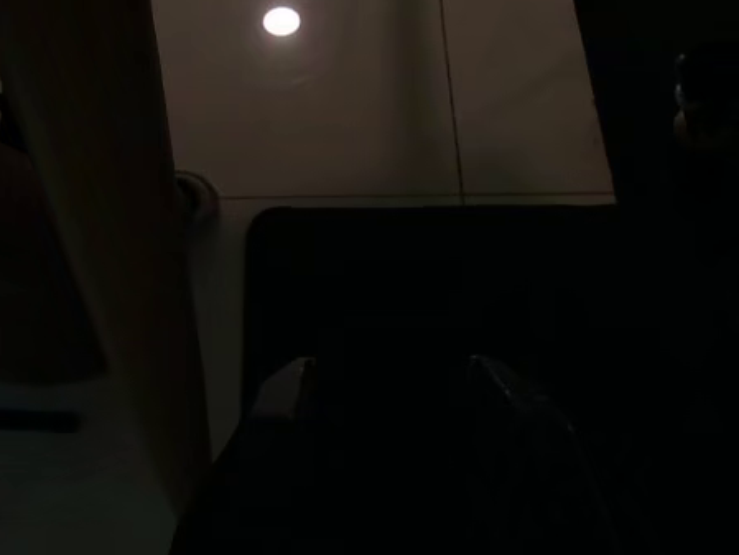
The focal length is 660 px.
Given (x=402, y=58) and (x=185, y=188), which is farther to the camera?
(x=402, y=58)

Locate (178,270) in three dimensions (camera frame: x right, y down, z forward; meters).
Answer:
(-0.085, -0.003, 0.292)

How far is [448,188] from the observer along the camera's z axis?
0.911 m

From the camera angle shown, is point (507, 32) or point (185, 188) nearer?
point (185, 188)

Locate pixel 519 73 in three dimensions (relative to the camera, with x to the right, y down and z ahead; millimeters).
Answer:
(222, -302, 998)

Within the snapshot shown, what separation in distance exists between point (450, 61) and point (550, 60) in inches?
5.94

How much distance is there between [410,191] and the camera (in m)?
0.908

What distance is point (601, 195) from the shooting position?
913mm

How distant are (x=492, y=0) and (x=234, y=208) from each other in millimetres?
533

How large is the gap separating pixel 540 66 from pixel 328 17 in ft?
1.089

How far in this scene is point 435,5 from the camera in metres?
1.048

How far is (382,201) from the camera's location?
2.952 feet

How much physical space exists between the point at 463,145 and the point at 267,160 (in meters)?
0.275

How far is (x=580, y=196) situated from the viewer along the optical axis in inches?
35.86

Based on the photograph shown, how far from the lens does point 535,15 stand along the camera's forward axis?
3.430 ft

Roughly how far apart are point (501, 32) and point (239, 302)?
0.582 metres

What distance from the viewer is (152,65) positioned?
0.204 metres

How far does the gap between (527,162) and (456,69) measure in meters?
0.186

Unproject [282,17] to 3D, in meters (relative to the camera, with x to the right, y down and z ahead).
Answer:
(-0.135, -0.403, 1.033)

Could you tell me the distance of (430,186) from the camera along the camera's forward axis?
2.990 ft
